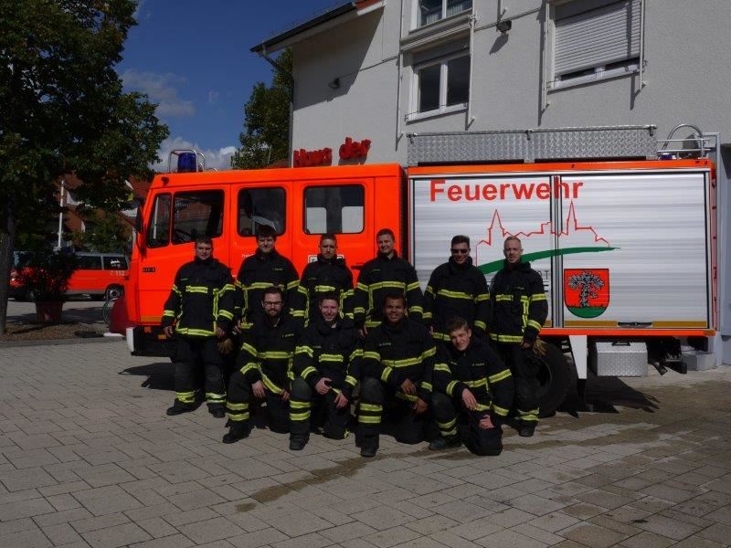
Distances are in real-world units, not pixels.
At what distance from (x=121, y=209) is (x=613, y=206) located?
35.1ft

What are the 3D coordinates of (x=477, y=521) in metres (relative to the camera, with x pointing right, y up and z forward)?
(0.69, -1.52, 3.98)

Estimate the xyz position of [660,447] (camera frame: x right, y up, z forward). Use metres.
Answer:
(2.60, -1.53, 5.74)

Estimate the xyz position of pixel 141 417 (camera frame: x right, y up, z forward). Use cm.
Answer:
(-229, -147, 662)

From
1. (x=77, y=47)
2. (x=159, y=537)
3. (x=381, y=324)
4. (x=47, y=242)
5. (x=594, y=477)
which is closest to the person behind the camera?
(x=159, y=537)

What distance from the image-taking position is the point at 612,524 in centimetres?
392

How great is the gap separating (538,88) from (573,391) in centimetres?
627

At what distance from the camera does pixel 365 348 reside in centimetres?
568

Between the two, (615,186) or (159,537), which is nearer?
(159,537)

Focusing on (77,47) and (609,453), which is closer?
(609,453)

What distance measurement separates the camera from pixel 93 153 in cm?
1242

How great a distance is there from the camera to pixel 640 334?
636 centimetres

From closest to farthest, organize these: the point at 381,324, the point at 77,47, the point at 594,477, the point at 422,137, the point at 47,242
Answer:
the point at 594,477
the point at 381,324
the point at 422,137
the point at 77,47
the point at 47,242

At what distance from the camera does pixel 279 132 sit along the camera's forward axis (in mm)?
29078

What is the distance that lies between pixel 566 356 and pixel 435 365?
1847 mm

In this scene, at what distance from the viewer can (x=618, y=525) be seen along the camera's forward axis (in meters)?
3.91

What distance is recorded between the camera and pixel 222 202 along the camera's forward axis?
724 centimetres

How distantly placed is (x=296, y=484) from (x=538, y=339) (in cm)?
281

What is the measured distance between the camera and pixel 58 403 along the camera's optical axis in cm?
725

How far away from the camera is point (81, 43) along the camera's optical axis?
474 inches

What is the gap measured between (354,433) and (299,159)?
12.1 meters

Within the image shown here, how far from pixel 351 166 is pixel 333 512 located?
12.6 ft

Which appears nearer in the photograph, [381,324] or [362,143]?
[381,324]
